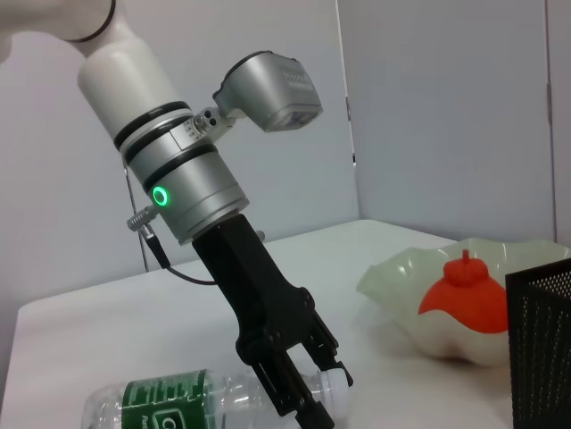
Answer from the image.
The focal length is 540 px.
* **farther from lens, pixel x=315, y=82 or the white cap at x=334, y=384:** pixel x=315, y=82
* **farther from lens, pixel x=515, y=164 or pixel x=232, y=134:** pixel x=232, y=134
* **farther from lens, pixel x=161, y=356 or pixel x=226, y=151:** pixel x=226, y=151
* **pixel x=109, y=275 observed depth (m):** 0.84
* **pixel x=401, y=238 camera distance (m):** 0.85
